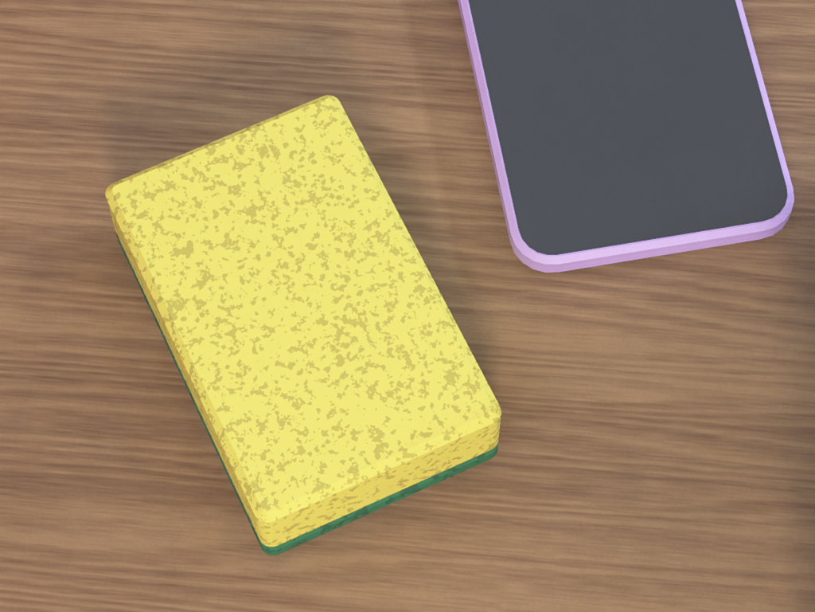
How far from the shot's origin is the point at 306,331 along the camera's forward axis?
1.836ft

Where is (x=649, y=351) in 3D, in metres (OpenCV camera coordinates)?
(0.063, 0.012, 0.588)

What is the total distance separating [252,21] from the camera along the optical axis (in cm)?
62.9

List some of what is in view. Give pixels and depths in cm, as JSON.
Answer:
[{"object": "sponge", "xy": [304, 323], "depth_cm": 56.0}]

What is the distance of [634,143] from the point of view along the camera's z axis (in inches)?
23.76

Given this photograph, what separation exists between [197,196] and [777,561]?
172mm

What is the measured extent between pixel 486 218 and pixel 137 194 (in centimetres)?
9.4

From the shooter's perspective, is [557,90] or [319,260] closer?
[319,260]

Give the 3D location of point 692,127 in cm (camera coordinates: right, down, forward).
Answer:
(7.6, -4.7, 60.5)

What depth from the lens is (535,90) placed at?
61.0 centimetres

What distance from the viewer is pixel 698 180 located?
599 millimetres

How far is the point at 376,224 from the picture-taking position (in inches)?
22.49

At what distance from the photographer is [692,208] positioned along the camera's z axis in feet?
1.953

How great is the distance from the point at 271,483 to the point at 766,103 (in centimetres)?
17.4

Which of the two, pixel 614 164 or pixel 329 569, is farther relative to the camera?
pixel 614 164

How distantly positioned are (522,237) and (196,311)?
0.090 metres

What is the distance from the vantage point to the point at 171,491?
22.55 inches
